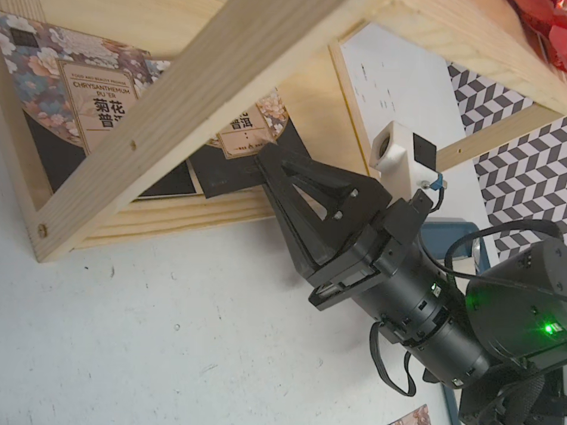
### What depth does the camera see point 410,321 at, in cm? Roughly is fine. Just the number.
26

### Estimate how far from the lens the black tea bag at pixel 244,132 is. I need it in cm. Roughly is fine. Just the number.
29

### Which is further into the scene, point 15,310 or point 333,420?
point 333,420

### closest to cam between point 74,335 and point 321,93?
point 74,335

